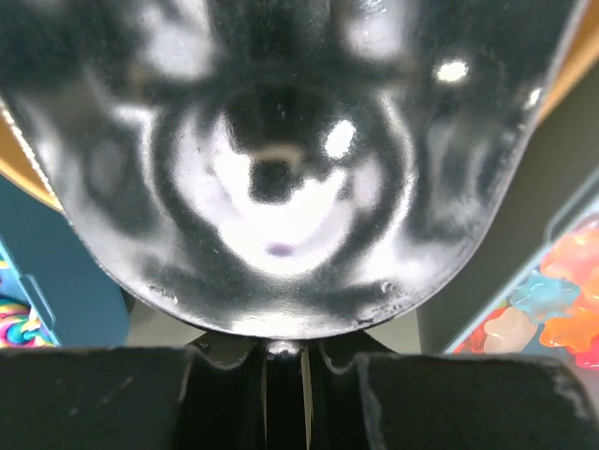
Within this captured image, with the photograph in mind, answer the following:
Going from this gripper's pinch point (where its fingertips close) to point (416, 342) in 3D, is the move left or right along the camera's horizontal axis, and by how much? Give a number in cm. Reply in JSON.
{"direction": "right", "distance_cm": 5.7}

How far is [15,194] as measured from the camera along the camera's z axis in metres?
0.093

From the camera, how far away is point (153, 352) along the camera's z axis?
34 millimetres

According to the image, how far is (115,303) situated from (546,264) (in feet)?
0.547

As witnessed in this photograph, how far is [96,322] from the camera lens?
143 millimetres

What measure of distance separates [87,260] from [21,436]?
11.5 centimetres

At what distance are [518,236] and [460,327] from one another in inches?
1.23

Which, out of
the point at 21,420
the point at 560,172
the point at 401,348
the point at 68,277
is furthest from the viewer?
the point at 401,348

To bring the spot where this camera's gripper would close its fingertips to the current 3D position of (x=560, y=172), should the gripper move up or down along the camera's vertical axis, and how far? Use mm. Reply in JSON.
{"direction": "up", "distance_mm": 31}

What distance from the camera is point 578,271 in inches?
4.61

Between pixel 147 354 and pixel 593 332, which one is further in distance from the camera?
pixel 593 332

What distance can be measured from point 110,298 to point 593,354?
0.628ft

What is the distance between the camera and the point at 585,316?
5.02 inches

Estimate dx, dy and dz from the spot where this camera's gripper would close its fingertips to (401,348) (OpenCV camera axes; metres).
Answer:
(0.051, 0.036, 0.021)

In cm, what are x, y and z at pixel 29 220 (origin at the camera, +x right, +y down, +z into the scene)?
(-7.3, -0.2, 9.8)

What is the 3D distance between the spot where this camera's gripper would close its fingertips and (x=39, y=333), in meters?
0.119

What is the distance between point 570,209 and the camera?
0.066 metres

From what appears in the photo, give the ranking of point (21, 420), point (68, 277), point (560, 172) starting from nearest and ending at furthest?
point (21, 420)
point (560, 172)
point (68, 277)

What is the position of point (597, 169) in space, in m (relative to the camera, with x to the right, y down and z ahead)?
(0.050, -0.010, 0.060)

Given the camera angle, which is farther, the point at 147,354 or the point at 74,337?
the point at 74,337

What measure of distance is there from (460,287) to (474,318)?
0.012 metres

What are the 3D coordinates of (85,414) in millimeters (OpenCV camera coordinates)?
(-18, 16, 30)

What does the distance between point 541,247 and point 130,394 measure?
0.243ft

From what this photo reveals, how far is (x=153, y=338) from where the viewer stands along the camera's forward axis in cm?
19.0

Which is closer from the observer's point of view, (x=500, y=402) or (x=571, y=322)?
(x=500, y=402)

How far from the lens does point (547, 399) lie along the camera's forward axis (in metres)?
0.032

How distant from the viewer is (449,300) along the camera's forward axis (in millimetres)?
107
